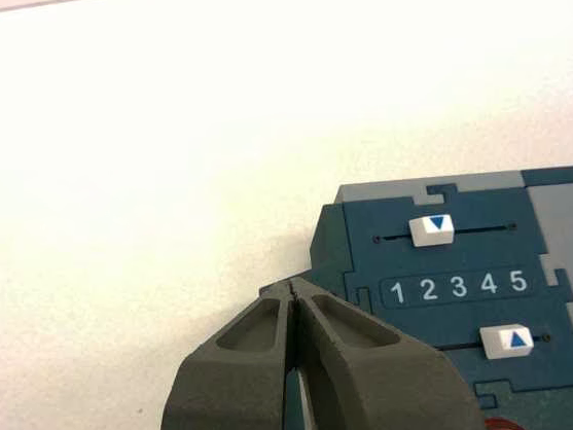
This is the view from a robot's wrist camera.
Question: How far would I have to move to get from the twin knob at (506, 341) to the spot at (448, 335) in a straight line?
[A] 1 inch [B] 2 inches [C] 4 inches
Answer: A

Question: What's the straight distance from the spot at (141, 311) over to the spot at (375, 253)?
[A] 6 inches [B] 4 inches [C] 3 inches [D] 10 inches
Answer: A

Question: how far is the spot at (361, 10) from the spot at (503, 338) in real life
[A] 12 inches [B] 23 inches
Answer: A

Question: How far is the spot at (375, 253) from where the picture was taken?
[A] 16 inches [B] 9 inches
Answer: B

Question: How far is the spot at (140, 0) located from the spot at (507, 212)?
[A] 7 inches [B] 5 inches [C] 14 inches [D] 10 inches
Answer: C

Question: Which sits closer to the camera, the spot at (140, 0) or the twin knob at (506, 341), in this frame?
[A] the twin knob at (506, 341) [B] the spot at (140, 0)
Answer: A

